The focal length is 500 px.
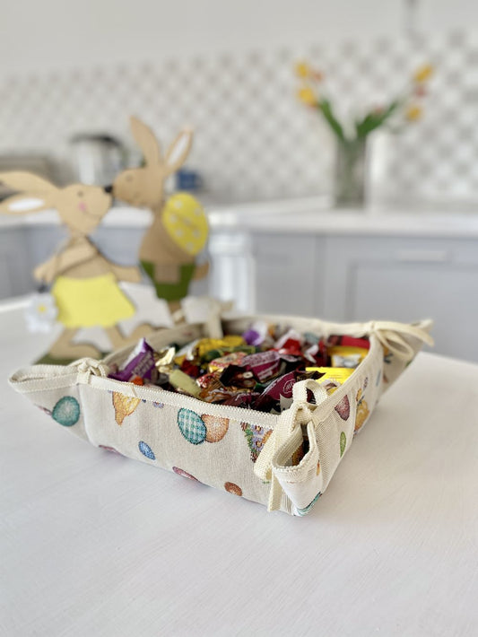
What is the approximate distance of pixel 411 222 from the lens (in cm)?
171

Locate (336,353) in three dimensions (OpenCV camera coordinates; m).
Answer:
(0.13, 0.05, 0.65)

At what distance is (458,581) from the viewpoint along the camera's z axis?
0.38m

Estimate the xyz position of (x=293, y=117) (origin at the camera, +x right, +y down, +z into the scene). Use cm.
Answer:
(27, -98, 241)

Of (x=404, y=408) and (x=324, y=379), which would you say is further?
(x=404, y=408)

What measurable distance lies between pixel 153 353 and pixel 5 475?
21 cm

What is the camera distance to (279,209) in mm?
2092

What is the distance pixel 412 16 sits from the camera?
2.08 meters

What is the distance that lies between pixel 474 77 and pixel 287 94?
823 millimetres

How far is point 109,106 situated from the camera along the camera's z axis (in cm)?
270

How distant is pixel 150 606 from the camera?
363mm

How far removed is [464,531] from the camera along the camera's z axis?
431 millimetres

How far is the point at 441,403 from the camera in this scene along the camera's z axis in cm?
67

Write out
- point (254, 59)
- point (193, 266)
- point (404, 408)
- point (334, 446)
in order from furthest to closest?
point (254, 59), point (193, 266), point (404, 408), point (334, 446)

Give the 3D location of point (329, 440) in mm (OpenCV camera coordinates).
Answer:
(78, 106, 428)

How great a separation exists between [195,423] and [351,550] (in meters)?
0.17

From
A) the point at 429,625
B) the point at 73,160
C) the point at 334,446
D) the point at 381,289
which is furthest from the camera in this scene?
the point at 73,160

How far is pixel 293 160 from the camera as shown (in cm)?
246

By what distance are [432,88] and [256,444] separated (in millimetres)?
2235

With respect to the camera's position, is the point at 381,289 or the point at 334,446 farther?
the point at 381,289

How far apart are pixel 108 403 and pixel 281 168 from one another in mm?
2173

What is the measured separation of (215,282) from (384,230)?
771 millimetres

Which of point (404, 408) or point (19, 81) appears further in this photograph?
point (19, 81)
